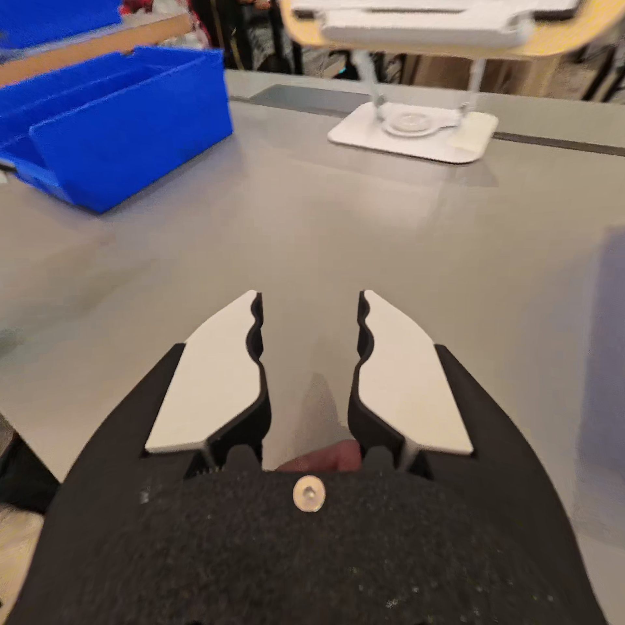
1. How far back is the spot at (258, 11) relative to the spot at (372, 524), as seen by the camera? Tell me briefly.
338.6 cm, approximately.
2. 60 cm: is the spot at (218, 191) farther than that from the camera? Answer yes or no.
no
3. Please report the distance between the lens and the spot at (524, 85). Tell me briefly.
Estimated at 107.1 cm.
4. What's the depth to the spot at (274, 86)? Tell me briefly.
Somewhere near 59.4 cm.
